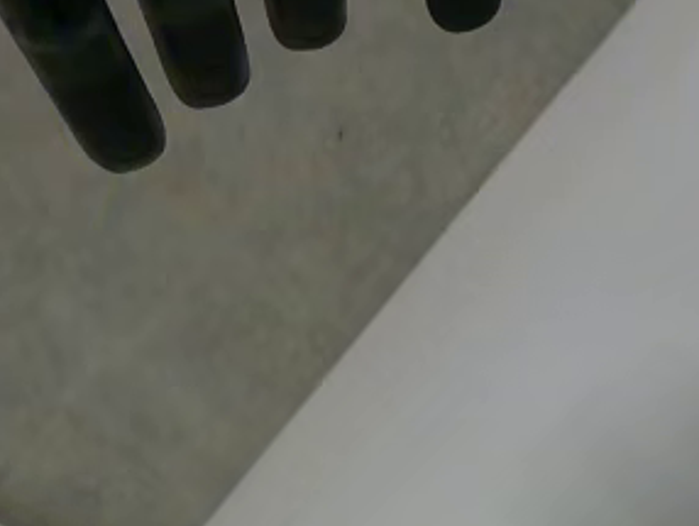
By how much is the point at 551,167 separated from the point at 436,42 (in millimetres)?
128

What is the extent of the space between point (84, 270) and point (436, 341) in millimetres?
250

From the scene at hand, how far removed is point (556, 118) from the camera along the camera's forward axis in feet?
2.155

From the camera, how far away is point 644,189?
494 millimetres

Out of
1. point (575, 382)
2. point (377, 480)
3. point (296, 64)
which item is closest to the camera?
point (575, 382)

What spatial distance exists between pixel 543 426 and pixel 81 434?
38.8cm

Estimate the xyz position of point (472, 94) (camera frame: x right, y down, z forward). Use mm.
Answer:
(88, -118, 682)

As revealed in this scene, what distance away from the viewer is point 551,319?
48.4 centimetres

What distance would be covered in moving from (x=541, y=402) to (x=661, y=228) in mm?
104

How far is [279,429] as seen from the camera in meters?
0.708

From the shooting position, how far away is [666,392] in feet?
1.193

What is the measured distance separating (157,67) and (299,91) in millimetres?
91

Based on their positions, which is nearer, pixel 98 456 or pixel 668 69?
pixel 668 69

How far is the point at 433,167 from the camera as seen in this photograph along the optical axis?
688 mm

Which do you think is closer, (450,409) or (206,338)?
(450,409)

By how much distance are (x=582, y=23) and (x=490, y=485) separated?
386mm

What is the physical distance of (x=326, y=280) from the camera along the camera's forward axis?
694mm

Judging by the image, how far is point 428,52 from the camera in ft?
2.207

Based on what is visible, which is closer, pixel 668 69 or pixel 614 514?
pixel 614 514

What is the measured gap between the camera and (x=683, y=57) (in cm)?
55.5

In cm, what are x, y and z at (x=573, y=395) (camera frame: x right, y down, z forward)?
(10.0, 5.9, 42.0)

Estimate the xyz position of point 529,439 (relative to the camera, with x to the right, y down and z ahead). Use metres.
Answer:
(0.082, 0.080, 0.426)

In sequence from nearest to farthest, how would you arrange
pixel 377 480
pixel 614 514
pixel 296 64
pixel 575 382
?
pixel 614 514, pixel 575 382, pixel 377 480, pixel 296 64
